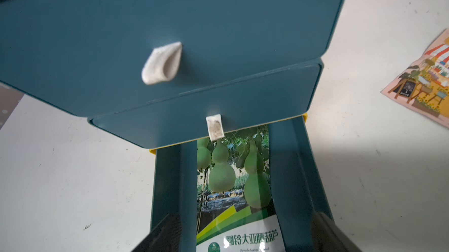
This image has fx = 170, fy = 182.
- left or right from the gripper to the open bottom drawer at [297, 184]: Right
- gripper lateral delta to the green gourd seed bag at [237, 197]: 0.4 inches left
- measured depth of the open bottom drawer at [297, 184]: 9.0 inches
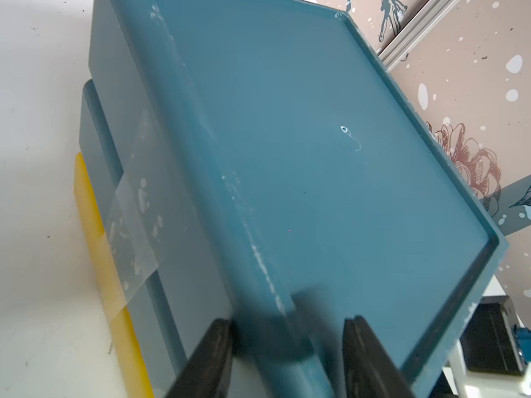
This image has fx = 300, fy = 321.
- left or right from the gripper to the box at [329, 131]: Right
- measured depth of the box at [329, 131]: 6.3 inches
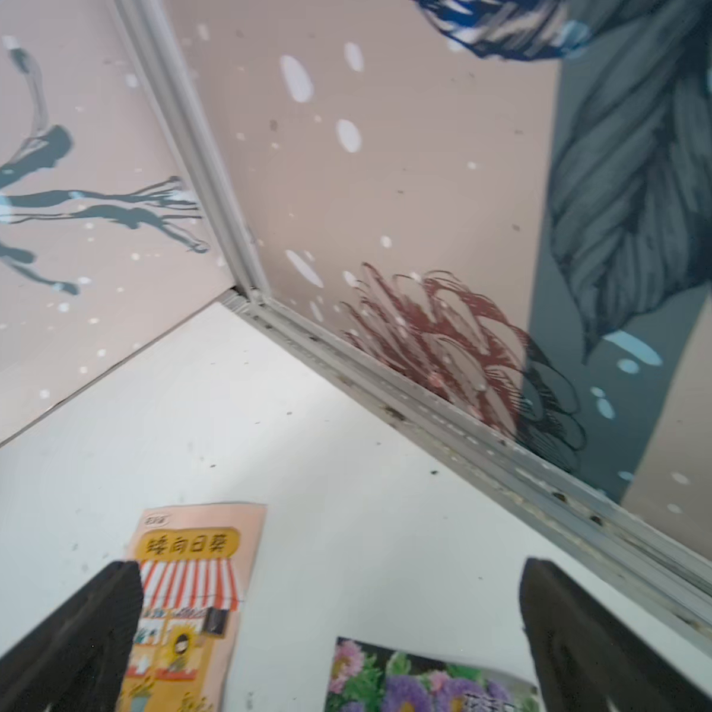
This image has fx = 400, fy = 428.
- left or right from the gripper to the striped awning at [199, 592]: Left
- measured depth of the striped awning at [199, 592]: 11.4 inches
